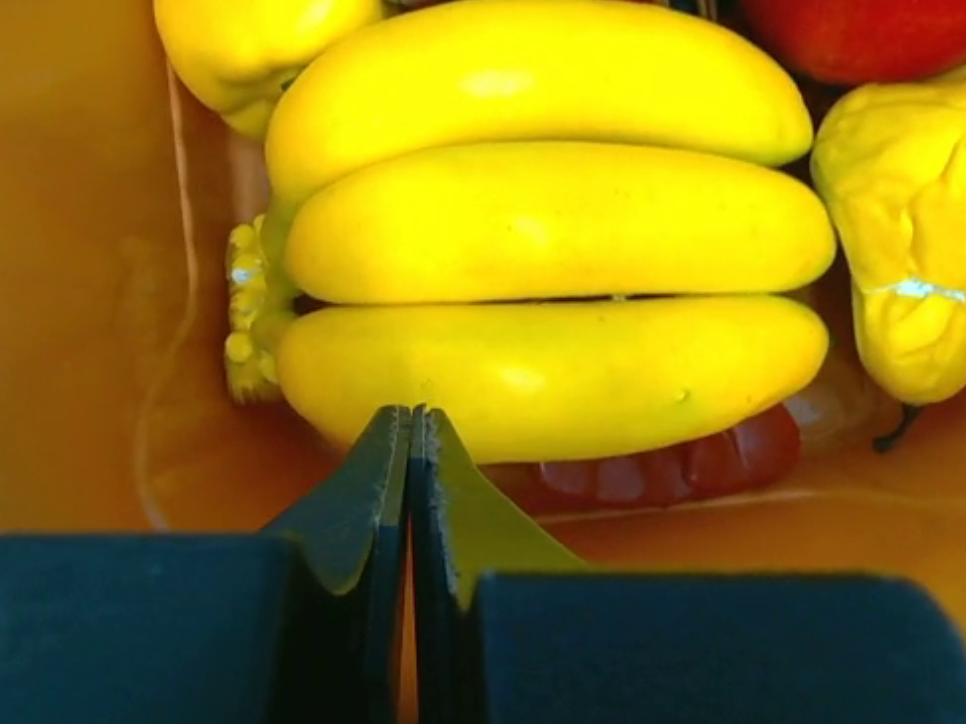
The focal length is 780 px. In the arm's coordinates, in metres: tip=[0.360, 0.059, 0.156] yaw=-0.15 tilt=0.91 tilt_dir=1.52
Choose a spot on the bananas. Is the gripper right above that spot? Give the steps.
Bananas: at (550, 239)
Where the gripper would land: (409, 430)
Gap right in the picture ≈ 0.027 m
Gap up in the picture ≈ 0.040 m
Picture right, in the arm's axes = (cos(yaw), sin(yaw)) = (cos(-0.15), sin(-0.15)) = (0.989, -0.149)
Picture up, in the arm's axes = (-sin(yaw), cos(yaw)) = (0.149, 0.989)
Move = gap right * picture right + gap up * picture up = 0.027 * (0.989, -0.149) + 0.040 * (0.149, 0.989) = (0.033, 0.036) m
Target = tip + move = (0.360, 0.059) + (0.033, 0.036) = (0.393, 0.095) m
Distance to move = sqrt(0.033^2 + 0.036^2) = 0.049 m
Lined up (within 0.02 m)? 0.049 >= 0.02, so no
